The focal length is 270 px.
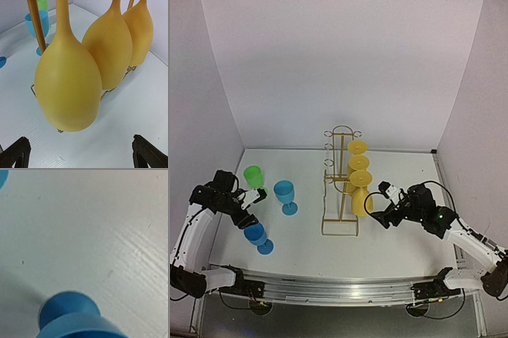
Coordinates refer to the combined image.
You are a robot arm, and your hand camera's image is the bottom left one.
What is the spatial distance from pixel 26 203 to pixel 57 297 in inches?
4.61

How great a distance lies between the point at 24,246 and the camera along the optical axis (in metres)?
0.308

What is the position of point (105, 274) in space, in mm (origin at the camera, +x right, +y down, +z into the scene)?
(26, 24, 317)

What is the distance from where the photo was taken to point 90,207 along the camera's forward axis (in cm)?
31.6

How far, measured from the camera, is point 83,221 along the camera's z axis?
31.5 centimetres

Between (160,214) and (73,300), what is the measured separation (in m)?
0.151

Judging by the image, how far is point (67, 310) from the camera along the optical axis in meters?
0.309

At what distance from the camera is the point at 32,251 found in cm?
30.9

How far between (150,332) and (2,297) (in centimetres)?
19.0

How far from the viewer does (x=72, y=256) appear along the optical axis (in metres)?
0.314

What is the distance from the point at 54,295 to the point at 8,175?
0.157m

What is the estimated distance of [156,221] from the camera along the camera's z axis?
0.325 metres

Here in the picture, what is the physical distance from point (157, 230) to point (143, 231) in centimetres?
1.9

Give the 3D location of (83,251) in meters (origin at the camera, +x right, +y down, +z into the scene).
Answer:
(-0.001, -0.002, 0.315)

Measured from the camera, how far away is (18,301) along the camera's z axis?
30.6cm

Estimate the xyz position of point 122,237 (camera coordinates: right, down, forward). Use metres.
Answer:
(0.047, -0.020, 0.320)

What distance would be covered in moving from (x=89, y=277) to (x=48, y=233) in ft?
0.235

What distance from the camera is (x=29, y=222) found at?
309 mm
